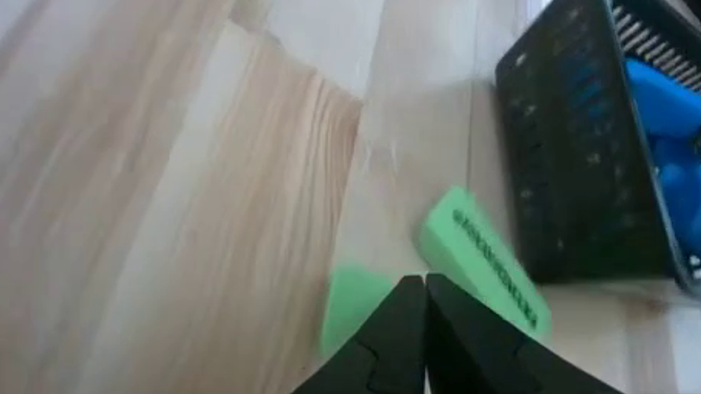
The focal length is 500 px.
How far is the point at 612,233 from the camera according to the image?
0.436 feet

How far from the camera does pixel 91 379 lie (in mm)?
89

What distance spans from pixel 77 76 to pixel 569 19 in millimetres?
138

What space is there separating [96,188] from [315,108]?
5.9cm

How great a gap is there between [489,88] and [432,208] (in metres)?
0.066

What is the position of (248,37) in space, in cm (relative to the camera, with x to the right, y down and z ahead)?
(-2.6, -4.1, 13.2)

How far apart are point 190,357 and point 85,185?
39 mm

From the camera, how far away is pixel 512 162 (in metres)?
0.175

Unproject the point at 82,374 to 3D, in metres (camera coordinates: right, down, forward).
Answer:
(-0.046, 0.031, 0.088)

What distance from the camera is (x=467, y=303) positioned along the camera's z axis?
0.289ft

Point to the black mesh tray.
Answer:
(587,157)

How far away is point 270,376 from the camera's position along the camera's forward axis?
0.106m

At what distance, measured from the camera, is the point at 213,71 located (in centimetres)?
12.2

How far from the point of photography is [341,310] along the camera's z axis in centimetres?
12.1

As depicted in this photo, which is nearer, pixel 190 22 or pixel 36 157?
pixel 36 157

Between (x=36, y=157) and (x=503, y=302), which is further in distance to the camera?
(x=503, y=302)

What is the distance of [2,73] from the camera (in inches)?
3.79

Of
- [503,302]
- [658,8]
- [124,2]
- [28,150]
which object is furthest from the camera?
[658,8]
